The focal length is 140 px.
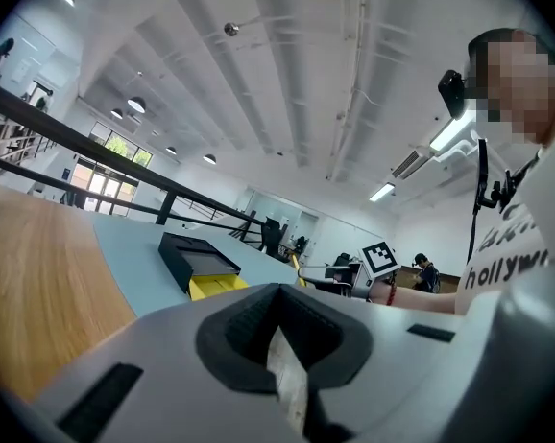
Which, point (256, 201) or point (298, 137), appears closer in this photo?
point (298, 137)

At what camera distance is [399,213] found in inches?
161.67

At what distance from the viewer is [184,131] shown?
15.126ft

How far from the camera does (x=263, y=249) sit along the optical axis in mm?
2546

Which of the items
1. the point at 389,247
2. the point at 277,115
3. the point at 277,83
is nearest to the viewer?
the point at 389,247

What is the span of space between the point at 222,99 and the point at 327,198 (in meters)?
4.588

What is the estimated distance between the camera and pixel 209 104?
341.2 centimetres

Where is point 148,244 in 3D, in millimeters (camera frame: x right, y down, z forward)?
(-504, 97, 455)

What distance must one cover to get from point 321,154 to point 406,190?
2648mm

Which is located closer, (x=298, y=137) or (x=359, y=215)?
(x=298, y=137)

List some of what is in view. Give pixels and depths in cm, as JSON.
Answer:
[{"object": "box", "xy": [194, 257], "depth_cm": 44.8}]

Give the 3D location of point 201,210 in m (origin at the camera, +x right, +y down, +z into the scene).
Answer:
(-3.050, -0.426, 5.400)

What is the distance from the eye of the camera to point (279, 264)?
1.201 meters

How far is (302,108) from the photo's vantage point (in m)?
2.727

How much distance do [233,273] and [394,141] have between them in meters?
3.532

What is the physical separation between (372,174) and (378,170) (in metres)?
0.348

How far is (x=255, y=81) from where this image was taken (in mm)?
2454

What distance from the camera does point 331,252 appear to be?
4.695 metres
